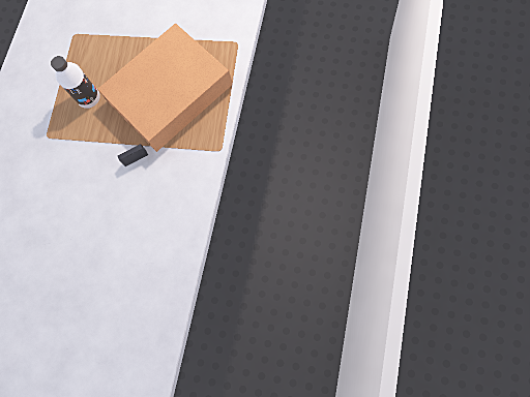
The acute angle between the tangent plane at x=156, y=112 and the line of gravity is 90 degrees.
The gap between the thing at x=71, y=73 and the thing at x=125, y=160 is 6.4 inches.
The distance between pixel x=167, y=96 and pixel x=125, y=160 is 6.5 inches.
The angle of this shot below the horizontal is 72 degrees.
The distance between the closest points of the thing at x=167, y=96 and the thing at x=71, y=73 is 0.8 inches.
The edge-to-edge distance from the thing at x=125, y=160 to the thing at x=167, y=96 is 0.5 inches.
